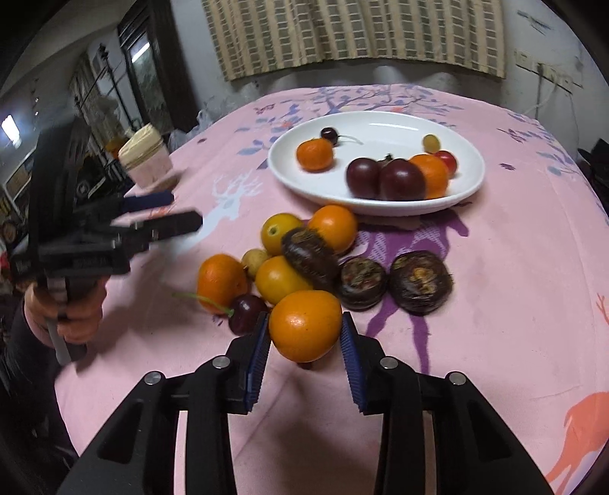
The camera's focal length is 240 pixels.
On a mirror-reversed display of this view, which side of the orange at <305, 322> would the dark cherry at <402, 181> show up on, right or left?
Left.

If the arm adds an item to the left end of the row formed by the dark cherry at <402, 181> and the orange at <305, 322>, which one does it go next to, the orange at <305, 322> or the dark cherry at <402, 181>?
The orange.

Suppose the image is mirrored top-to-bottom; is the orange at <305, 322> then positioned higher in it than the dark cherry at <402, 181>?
Yes.

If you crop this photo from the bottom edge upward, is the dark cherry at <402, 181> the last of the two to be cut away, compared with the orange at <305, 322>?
Yes.

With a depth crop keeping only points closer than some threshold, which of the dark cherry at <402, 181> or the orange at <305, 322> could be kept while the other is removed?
The orange.

